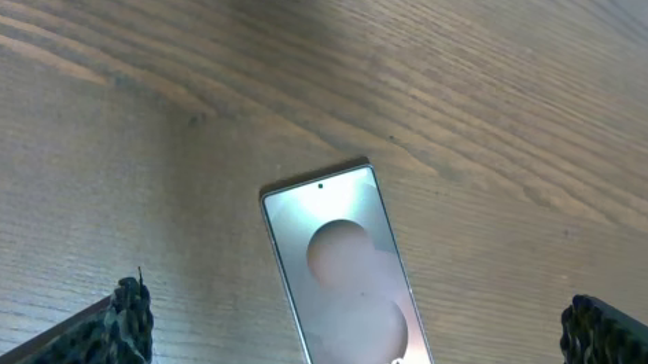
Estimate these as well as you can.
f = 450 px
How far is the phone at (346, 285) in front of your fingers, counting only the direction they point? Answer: Approximately 150 millimetres.
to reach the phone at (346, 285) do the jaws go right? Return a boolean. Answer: false
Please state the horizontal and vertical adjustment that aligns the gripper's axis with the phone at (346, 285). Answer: 13 millimetres to the left; 123 millimetres down.
